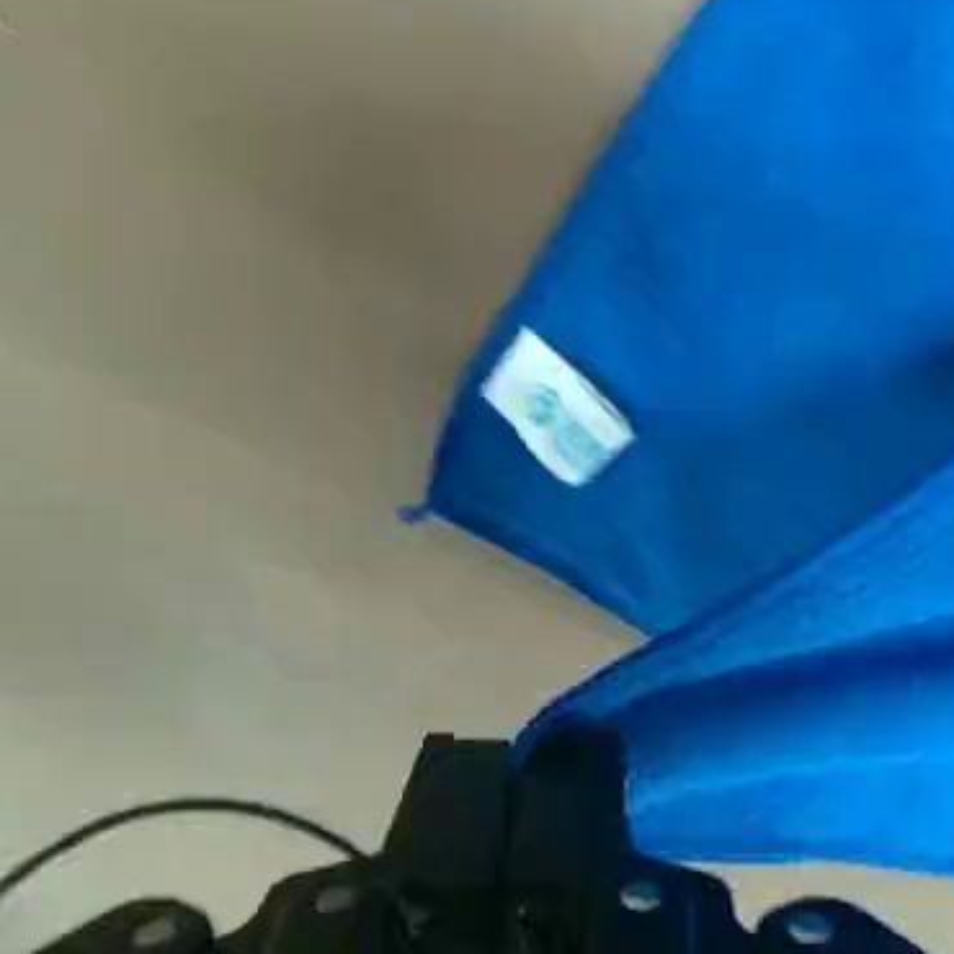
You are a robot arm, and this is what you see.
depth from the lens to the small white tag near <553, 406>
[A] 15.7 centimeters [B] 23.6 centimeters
[B]
